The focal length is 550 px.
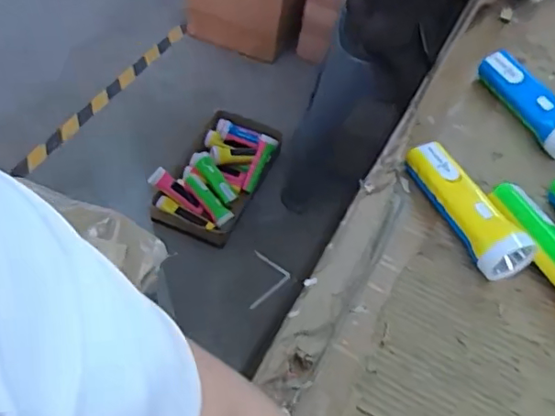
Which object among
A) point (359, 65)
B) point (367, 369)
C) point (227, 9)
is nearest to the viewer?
point (367, 369)

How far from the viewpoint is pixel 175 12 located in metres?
1.870

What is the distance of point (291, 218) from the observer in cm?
143.9

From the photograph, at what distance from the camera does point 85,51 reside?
1.949 m

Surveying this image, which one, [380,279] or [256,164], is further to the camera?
[256,164]

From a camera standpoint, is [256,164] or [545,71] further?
[256,164]

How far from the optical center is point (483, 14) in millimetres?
822

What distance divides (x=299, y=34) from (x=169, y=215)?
79.3cm

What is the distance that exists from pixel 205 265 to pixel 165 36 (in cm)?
92.5

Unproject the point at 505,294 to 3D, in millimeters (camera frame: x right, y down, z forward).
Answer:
(219, 84, 547)

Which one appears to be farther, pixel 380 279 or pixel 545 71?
pixel 545 71

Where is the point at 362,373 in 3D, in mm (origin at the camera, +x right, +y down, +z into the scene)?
(73, 142, 479)

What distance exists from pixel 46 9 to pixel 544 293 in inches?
76.79

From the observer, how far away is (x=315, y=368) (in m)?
0.472

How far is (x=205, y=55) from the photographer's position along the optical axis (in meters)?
1.824

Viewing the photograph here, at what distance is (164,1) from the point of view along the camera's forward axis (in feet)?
6.146

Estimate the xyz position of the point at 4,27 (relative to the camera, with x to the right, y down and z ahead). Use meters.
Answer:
(-0.993, -0.658, 1.945)

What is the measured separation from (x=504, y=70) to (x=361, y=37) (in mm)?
495

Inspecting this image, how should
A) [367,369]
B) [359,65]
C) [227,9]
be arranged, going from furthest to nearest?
1. [227,9]
2. [359,65]
3. [367,369]

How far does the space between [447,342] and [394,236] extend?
115 mm

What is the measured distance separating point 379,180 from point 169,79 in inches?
53.76

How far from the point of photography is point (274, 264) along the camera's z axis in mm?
1345

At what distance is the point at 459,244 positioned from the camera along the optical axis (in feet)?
1.920
